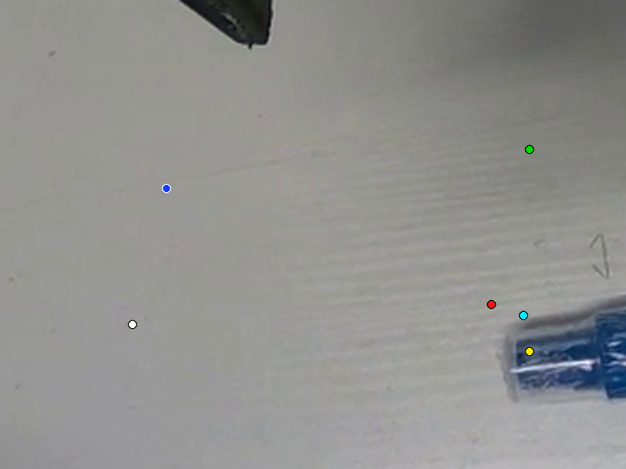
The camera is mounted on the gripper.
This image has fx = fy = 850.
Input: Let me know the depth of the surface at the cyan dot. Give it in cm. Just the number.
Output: 24.4
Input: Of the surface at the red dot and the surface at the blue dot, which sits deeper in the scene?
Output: surface at the blue dot
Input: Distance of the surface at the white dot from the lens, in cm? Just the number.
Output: 28.8
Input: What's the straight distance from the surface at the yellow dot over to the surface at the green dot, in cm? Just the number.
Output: 6.4
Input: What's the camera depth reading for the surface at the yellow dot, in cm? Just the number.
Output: 22.1
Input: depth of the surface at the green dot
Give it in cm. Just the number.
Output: 25.1
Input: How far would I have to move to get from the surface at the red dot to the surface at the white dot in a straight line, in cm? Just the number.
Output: 11.7
